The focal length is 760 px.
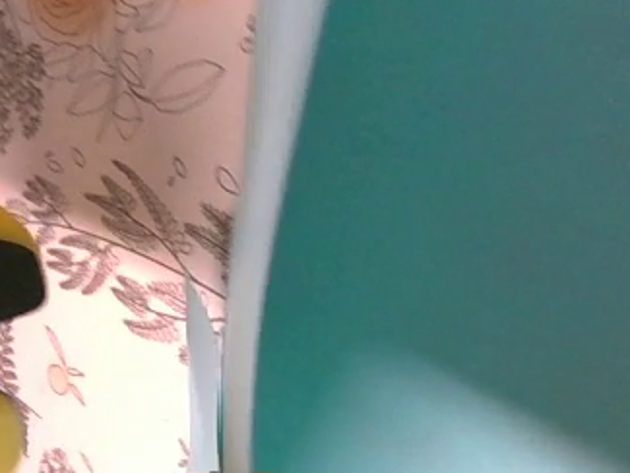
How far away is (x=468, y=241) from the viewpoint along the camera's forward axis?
0.111 metres

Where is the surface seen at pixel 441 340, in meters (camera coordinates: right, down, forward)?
(0.018, 0.015, 0.116)

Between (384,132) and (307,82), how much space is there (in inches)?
0.66

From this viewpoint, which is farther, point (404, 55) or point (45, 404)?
point (45, 404)

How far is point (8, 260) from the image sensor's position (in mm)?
127

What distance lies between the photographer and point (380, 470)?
0.125 m

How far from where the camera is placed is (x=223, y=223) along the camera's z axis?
0.141m

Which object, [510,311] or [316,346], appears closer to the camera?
[510,311]

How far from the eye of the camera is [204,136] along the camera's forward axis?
14.1cm

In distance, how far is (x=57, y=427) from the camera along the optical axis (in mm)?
189

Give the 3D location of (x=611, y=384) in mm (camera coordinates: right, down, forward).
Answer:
(37, 19, 101)

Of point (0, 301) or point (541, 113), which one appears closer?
point (541, 113)

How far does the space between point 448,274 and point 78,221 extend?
0.094 meters

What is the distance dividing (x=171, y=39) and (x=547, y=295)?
83mm

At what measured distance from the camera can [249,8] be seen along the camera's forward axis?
0.130 m

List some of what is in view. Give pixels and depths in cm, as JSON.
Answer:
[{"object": "paper", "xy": [555, 146], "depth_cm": 10.1}]

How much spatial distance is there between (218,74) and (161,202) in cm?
3.0

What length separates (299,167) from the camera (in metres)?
0.127
